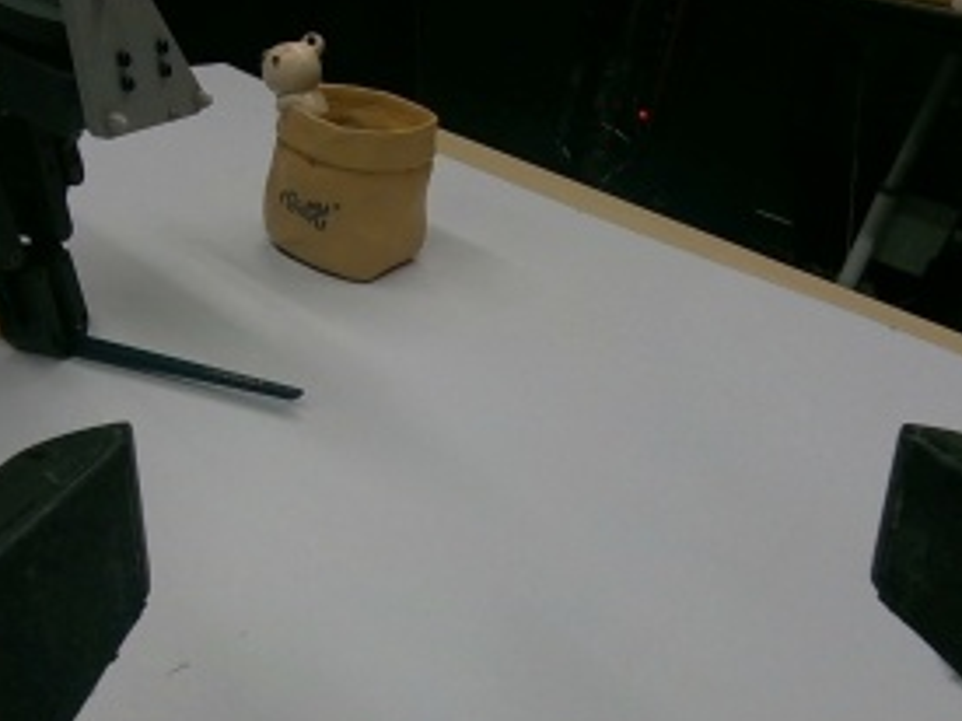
| the tan cup physical width (centimetres) | 7.6 |
